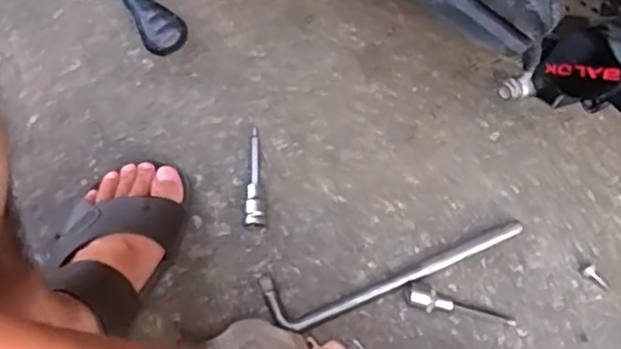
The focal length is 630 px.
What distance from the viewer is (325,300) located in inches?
22.78

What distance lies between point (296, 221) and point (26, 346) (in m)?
0.378

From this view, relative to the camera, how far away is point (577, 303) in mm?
574

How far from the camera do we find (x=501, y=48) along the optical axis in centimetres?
38.4

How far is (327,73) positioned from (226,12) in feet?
0.430

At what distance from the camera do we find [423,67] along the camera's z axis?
649 mm

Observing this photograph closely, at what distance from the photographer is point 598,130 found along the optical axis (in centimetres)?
61.4

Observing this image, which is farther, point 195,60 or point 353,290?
point 195,60

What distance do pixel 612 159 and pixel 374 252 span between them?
24.6cm

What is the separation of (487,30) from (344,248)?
27.3 cm

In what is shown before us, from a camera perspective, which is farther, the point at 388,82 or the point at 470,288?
the point at 388,82

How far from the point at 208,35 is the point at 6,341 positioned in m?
0.478

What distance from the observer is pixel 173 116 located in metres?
0.640

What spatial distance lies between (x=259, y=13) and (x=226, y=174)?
0.594ft

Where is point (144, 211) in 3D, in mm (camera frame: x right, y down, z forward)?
(-147, 33, 563)

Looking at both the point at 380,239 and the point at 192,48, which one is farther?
the point at 192,48

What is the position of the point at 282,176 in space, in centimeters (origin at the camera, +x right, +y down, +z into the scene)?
(-2.7, 0.2, 61.6)

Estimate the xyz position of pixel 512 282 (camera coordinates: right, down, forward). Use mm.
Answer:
(185, 99, 579)

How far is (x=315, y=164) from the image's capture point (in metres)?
0.620

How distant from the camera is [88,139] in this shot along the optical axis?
63.3cm

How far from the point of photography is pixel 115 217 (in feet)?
1.829
